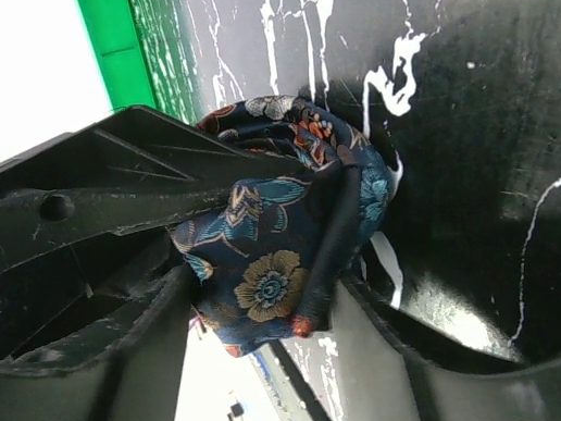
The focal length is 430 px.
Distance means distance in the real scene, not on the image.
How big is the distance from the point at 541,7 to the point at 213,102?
24.7cm

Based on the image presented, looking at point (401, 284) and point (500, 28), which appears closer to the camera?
point (500, 28)

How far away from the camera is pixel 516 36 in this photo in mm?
78

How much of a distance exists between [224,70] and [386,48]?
15.7 centimetres

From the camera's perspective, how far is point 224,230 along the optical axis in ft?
0.418

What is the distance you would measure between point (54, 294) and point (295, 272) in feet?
0.302

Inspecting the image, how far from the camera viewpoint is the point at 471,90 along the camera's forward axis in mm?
91

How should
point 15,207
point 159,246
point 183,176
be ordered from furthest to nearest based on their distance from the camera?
1. point 159,246
2. point 183,176
3. point 15,207

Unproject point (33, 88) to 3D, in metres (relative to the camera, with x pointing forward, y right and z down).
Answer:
(0.742, -0.441, -0.217)

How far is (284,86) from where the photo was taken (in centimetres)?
18.0

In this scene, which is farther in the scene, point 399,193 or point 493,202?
point 399,193

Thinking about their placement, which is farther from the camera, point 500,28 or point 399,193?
point 399,193

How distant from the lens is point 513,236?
3.67 inches

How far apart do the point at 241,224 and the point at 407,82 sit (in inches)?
2.31

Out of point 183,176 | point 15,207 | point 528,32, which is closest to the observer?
point 528,32

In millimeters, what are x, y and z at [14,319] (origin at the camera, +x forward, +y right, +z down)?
(144, -93, 38)

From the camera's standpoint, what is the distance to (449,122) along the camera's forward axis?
0.328ft

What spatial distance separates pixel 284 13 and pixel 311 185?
0.240ft

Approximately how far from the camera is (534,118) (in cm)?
8.0

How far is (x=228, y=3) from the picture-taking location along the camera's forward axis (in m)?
0.208

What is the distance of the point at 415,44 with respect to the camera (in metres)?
0.102

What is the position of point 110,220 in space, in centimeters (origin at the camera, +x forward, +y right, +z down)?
(13.4, -5.5, 0.3)

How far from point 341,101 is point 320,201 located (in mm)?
37
